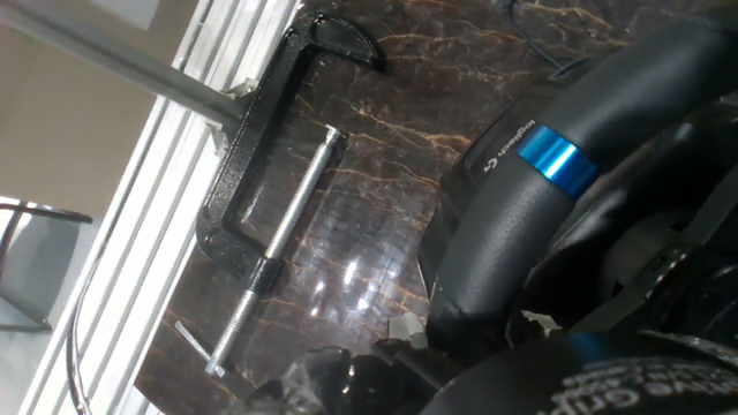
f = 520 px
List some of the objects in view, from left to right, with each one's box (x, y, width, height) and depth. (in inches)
- grey metal pole: [0, 0, 244, 128], 16.1 in
- black C-clamp: [196, 13, 190, 266], 22.3 in

